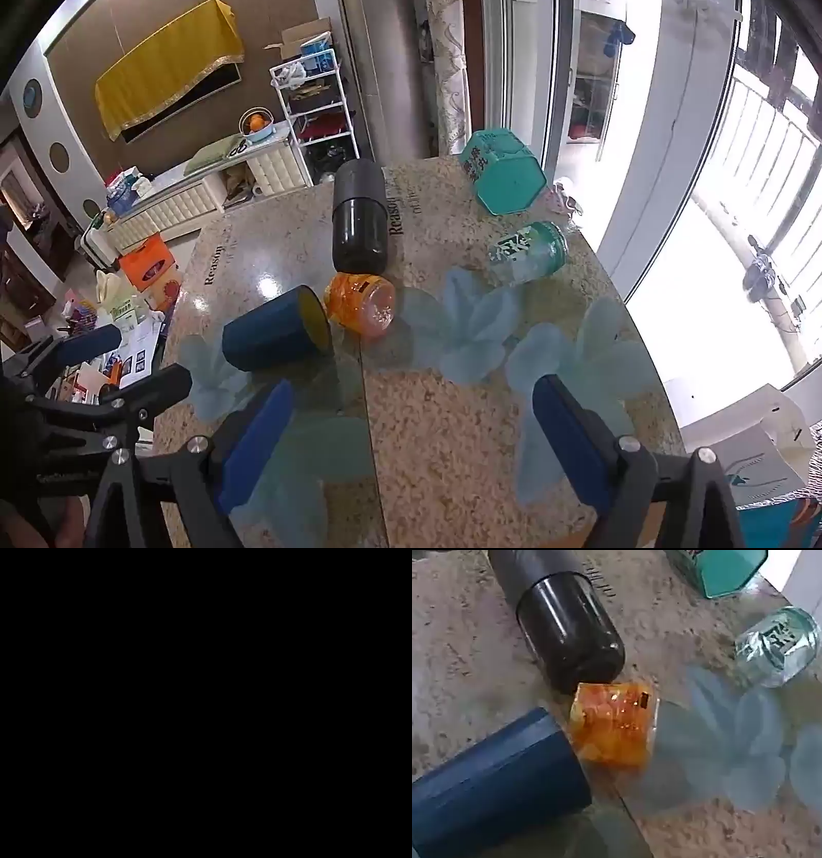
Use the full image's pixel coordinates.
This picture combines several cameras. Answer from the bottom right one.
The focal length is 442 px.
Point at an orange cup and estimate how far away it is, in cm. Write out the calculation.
Pixel: (611, 723)
Edges: (568, 719), (654, 728)
Size in pixels = √((654 - 568)² + (728 - 719)²) = 86 px
Real size ≈ 6.0 cm
Depth = focal length × real size / size in pixels = 442 × 6.0 / 86 = 30.8 cm
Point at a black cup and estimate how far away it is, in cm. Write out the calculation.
Pixel: (556, 610)
Edges: (517, 623), (592, 583)
Size in pixels = √((592 - 517)² + (623 - 583)²) = 85 px
Real size ≈ 7.3 cm
Depth = focal length × real size / size in pixels = 442 × 7.3 / 85 = 38.0 cm
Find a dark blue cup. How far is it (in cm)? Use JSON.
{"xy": [494, 799], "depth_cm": 26.5}
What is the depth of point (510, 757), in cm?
26.8
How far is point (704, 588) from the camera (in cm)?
44.8
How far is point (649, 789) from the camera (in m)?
0.339
